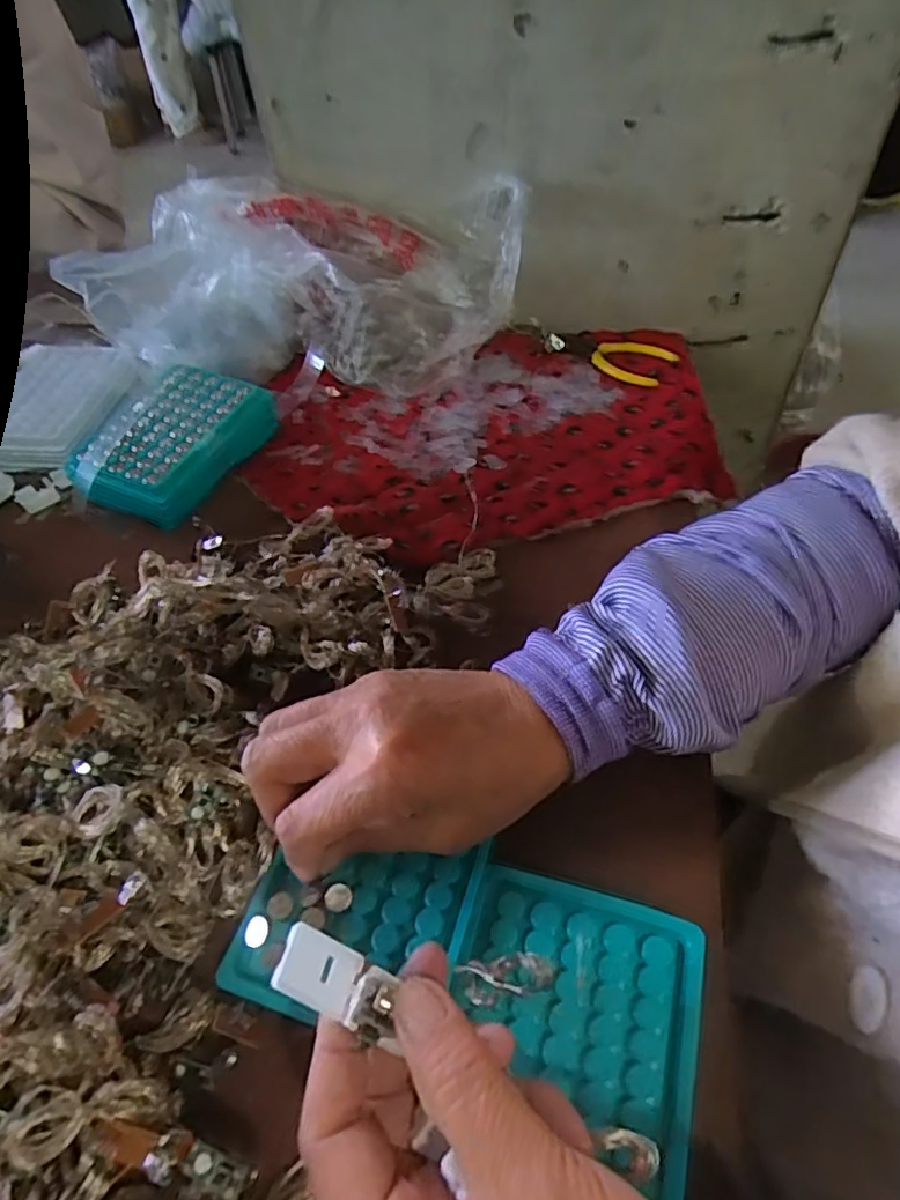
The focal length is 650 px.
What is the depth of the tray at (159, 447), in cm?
49.2
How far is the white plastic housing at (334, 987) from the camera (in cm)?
20.7
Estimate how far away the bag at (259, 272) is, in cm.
53.3
